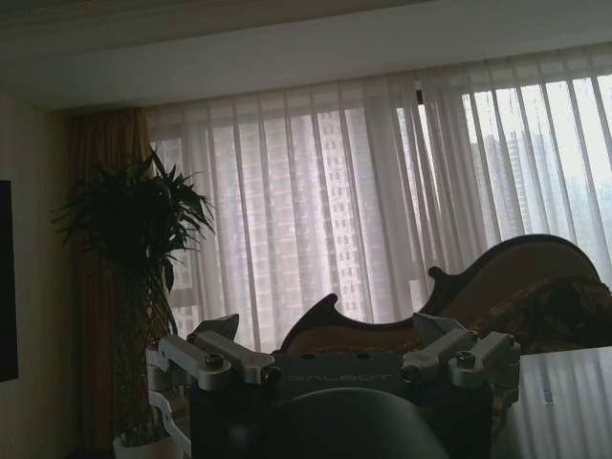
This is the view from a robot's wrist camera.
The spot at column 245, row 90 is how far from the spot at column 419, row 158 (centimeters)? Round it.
roughly 128cm

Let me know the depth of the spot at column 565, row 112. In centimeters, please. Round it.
260cm, roughly.

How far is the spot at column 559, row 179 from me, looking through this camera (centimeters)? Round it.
About 256cm from the camera.

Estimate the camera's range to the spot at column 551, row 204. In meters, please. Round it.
2.55m from the camera.

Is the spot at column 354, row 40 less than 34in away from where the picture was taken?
No

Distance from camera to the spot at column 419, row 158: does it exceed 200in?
No

